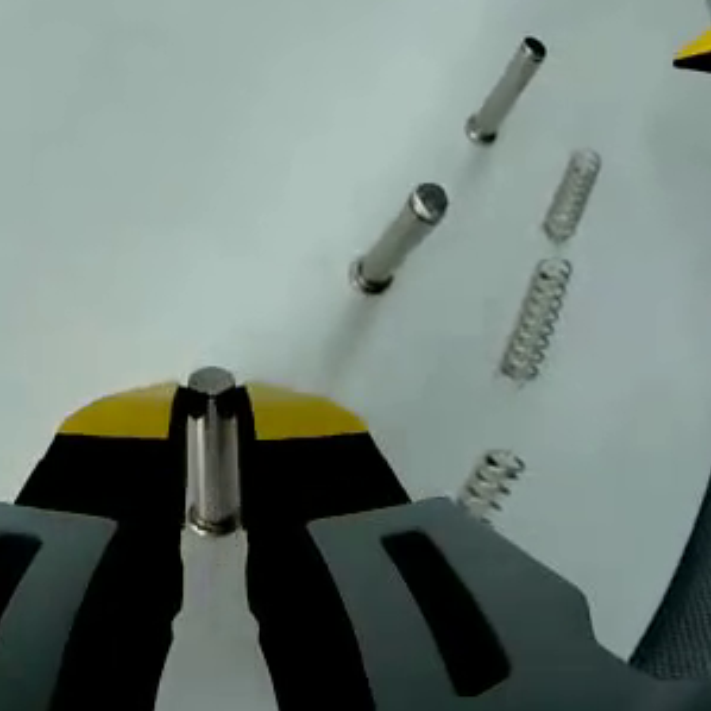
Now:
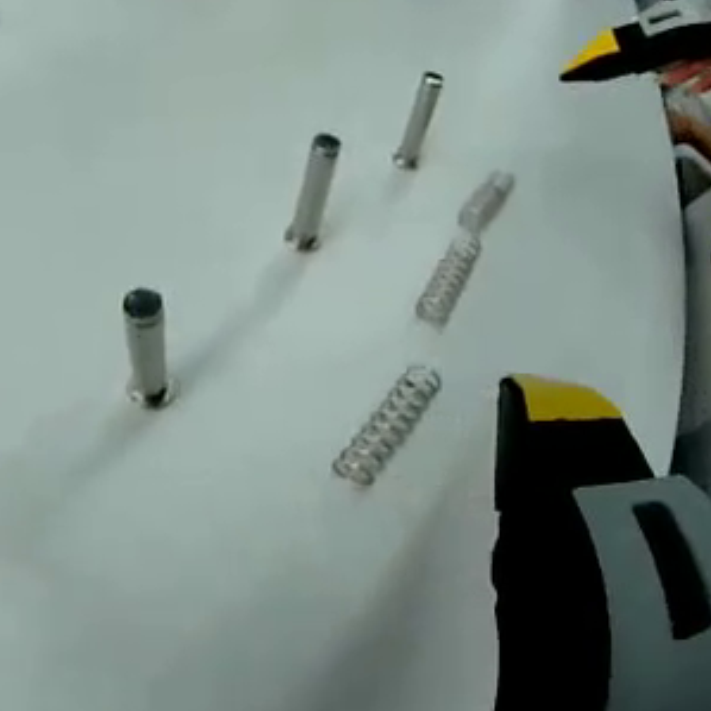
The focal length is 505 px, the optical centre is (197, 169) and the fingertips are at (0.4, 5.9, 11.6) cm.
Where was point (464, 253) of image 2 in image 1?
[558, 275]
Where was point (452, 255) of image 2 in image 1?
[545, 280]
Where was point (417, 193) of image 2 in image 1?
[495, 175]
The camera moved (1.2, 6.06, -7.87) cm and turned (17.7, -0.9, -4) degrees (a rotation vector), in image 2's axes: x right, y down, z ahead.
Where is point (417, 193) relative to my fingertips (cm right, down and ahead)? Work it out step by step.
Same point in image 1: (495, 175)
Lens distortion: significant, but it mostly cancels in the depth
Corrected for the turn = (495, 175) rotated by (-17.7, 0.9, 4) degrees = (518, 361)
Parallax in y = 361 - 193 = 168 px
Pixels from centre = 361 - 169 = 192 px
Depth = (focal length * move down - pixels from centre * move ahead) / parallax = (505 * 6.06 - 192 * (-7.87)) / 168 = (3060.3 - (-1511.04)) / 168 = 4571.34 / 168 = 27.2 cm
Right of the camera: about 12.7 cm
Down from the camera: about 1.4 cm
Offset = (right, down, depth) - fingertips = (12.7, 1.4, 27.2) - (0.4, 5.9, 11.6) = (12.3, -4.5, 15.6) cm
Between the fingers? no
